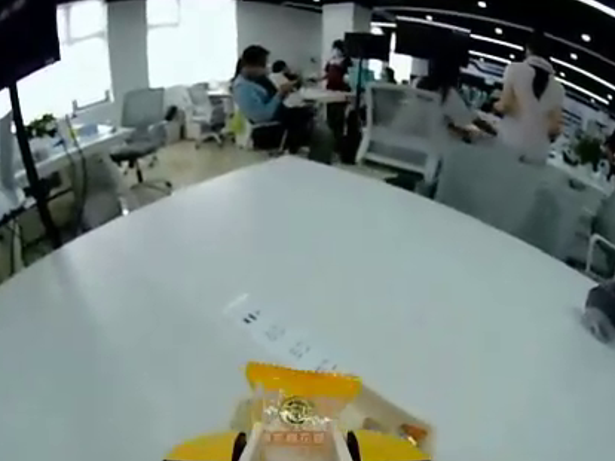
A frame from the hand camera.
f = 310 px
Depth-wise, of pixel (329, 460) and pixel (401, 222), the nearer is pixel (329, 460).
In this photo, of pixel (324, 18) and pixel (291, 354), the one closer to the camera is pixel (291, 354).
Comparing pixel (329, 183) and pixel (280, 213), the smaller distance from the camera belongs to pixel (280, 213).
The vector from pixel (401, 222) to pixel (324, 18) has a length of 253.4in.
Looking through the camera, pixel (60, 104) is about 120.9in away.
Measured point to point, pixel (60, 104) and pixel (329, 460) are 191.7in apart.
